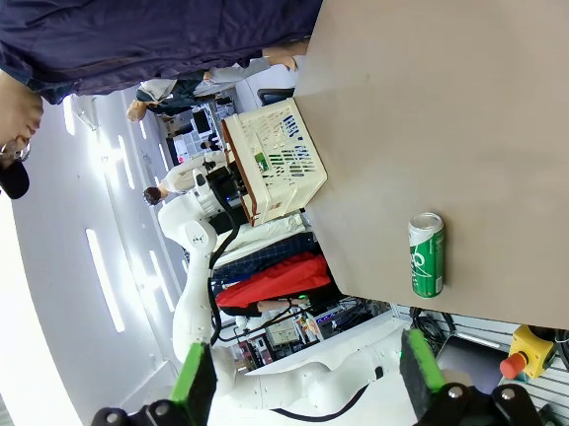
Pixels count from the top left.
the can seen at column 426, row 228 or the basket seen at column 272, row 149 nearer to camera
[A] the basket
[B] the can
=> [B]
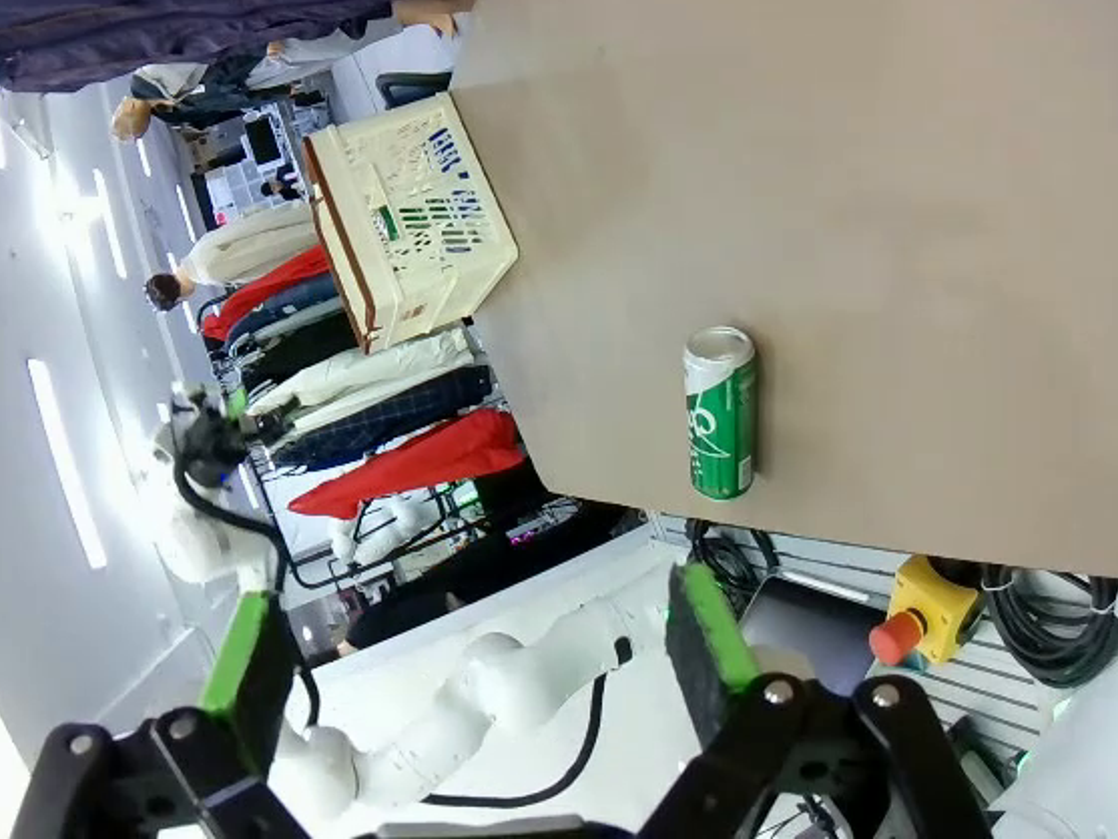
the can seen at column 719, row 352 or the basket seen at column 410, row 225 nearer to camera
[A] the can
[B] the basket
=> [A]
